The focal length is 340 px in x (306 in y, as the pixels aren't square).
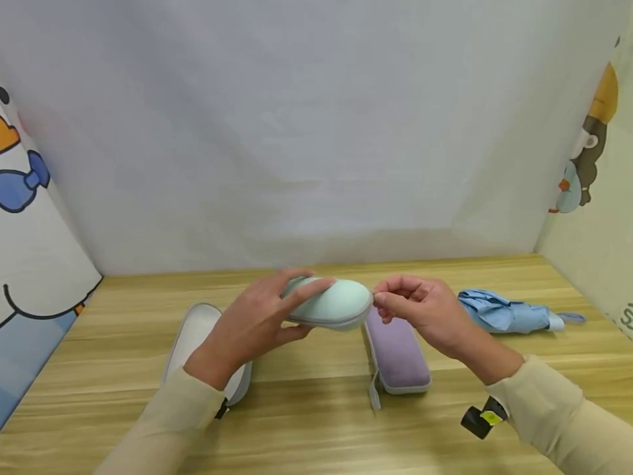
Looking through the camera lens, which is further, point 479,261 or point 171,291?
point 479,261

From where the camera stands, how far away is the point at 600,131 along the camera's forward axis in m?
0.63

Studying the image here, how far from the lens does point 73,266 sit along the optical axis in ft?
2.16

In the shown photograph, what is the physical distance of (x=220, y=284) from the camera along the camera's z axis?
682 millimetres

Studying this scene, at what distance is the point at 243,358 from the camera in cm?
38.5

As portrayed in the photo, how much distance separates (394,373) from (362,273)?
9.58 inches

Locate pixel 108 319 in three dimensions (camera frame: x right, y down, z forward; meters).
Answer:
(-0.404, 0.175, 0.642)

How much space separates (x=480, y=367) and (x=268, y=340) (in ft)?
0.77

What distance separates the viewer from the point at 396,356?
1.717 feet

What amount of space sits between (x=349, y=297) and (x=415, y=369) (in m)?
0.21

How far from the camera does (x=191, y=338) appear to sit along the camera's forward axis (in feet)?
1.85

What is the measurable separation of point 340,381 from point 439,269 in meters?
0.35

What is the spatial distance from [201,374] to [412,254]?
0.53m

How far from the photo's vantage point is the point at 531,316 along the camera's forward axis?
0.58m

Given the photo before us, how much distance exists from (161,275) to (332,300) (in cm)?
48.8

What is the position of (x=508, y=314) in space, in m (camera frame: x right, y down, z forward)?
(0.328, 0.146, 0.582)

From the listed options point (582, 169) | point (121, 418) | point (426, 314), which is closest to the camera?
point (426, 314)

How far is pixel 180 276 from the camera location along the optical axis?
714mm

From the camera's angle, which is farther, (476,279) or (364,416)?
(476,279)

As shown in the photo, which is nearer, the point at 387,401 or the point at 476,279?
the point at 387,401

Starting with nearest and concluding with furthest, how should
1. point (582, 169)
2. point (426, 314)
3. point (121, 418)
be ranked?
1. point (426, 314)
2. point (121, 418)
3. point (582, 169)

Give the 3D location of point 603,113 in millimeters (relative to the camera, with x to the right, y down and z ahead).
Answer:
(515, -247, 616)

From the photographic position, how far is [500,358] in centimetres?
35.0
